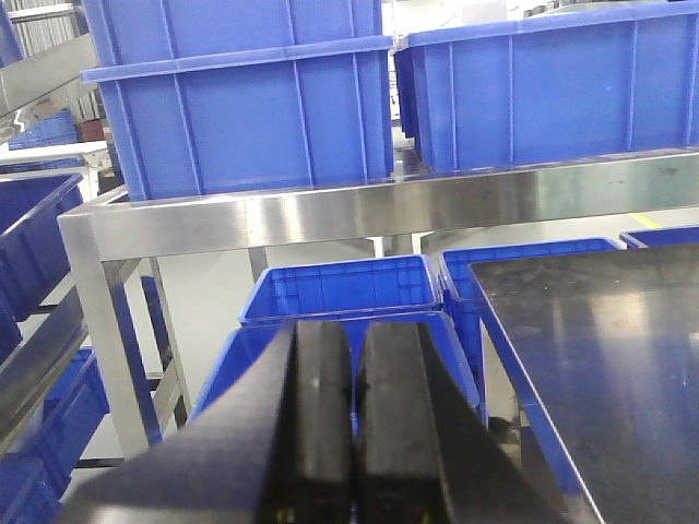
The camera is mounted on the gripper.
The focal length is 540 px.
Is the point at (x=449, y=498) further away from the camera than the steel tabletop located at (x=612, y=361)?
no
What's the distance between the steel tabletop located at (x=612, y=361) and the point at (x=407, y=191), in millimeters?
around 269mm
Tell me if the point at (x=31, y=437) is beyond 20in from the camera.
yes
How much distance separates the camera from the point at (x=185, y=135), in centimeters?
around 63.6cm
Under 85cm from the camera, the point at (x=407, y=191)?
yes
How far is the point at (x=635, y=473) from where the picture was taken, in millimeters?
around 303mm
